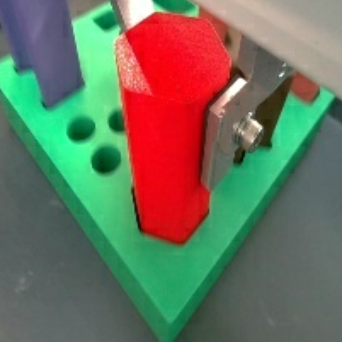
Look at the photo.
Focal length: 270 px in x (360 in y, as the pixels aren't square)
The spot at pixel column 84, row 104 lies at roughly 21.9 centimetres from the camera.
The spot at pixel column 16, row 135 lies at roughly 26.5 centimetres from the camera.
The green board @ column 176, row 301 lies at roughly 14.7 centimetres from the camera.
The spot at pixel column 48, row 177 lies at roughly 23.4 centimetres from the camera.
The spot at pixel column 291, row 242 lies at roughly 22.6 centimetres from the camera.
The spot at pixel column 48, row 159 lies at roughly 19.6 centimetres from the camera.
